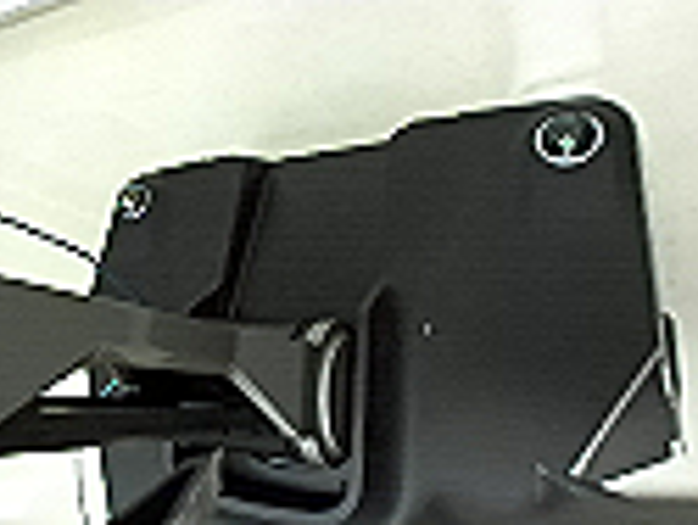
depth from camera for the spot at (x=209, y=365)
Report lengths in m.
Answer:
0.327 m.
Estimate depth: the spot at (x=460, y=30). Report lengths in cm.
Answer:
82.2 cm.
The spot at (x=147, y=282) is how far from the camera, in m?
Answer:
0.622 m.
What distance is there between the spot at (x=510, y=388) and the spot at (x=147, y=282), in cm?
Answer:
44.0 cm.
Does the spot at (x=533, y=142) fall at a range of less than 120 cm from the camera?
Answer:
Yes.
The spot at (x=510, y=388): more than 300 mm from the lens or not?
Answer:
Yes.
